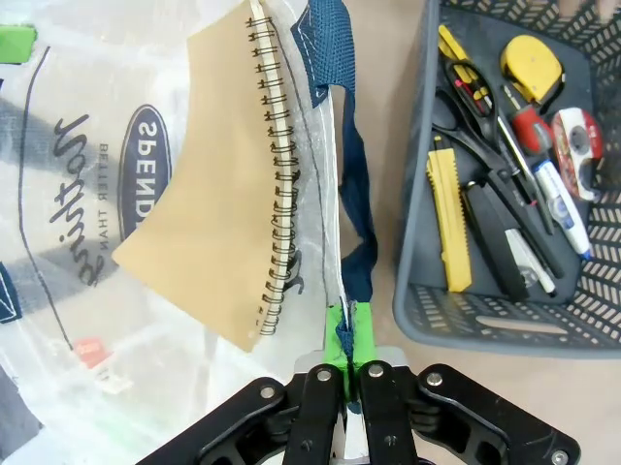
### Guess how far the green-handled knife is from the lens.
not in view

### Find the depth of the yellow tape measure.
about 291mm

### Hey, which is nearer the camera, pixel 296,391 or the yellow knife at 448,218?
pixel 296,391

